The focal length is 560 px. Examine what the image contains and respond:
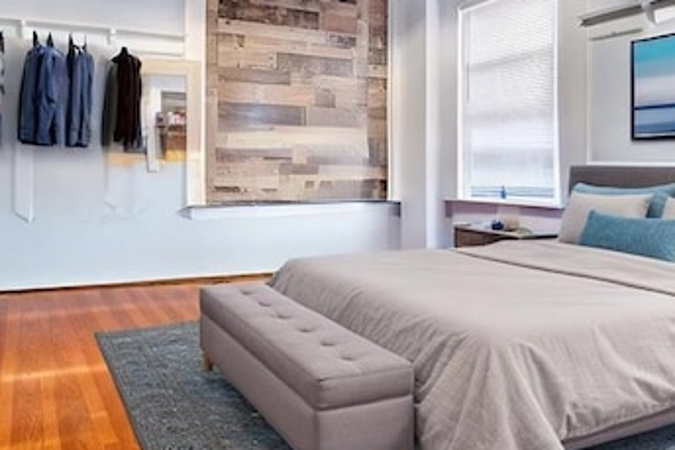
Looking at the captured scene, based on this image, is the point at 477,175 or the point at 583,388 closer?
the point at 583,388

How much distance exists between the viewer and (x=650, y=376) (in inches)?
84.3

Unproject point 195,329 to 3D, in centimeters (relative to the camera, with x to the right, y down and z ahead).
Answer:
(-93, 66, 360)

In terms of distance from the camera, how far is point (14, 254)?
4.22 meters

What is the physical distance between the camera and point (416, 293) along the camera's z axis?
233cm

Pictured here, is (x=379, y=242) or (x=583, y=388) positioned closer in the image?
(x=583, y=388)

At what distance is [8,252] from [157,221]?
4.01 feet

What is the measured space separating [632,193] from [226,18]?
3.45 metres

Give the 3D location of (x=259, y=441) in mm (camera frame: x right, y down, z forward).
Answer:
(-316, 823, 2242)

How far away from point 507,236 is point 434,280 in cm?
210

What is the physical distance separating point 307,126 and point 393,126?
1.04 m

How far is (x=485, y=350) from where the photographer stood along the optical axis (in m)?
1.82

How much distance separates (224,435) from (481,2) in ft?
14.4

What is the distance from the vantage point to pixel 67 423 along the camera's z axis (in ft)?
7.53

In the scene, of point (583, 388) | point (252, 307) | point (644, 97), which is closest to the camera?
point (583, 388)

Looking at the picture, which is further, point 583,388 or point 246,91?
point 246,91

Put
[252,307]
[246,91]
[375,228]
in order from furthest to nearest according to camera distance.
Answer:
[375,228] → [246,91] → [252,307]

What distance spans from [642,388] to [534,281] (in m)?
0.58

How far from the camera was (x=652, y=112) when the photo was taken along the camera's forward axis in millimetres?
3916

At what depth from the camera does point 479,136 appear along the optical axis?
531cm

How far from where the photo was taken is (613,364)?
205 cm

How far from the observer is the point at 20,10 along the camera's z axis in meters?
4.01

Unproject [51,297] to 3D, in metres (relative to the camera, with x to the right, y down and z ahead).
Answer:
(-2.26, 0.57, 4.22)
